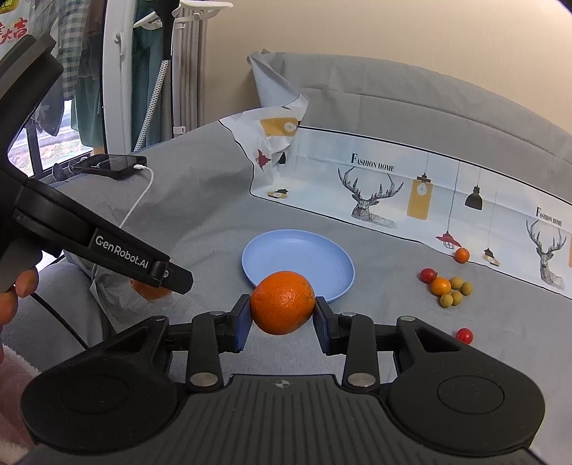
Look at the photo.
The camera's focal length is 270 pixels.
Does the orange located at (282, 300) fail to be nearer the camera than the small red fruit located at (428, 275)?
=> No
A hand reaching in from which edge of the photo is less likely to knock the small red fruit located at (428, 275), right or left?
=> Left
Suppose the small red fruit located at (428, 275) and the orange located at (282, 300) were shifted, keeping their distances from the camera, so it looked straight through both. Which would be at the back, the orange located at (282, 300) or the small red fruit located at (428, 275)?
=> The small red fruit
Would nudging the small red fruit located at (428, 275) leftward in the camera's view give it more room from the orange located at (282, 300)?
=> No
